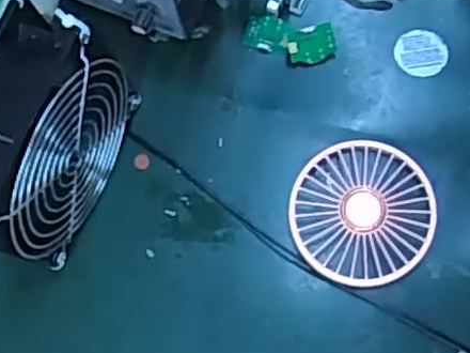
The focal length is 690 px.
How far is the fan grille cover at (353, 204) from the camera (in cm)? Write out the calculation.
Edges: (288, 213), (437, 213)
True span ~ 9.1 cm
Span in pixels = 437 - 288 = 149 px
Depth = focal length * true span / span in pixels = 690 * 9.1 / 149 = 42.1 cm
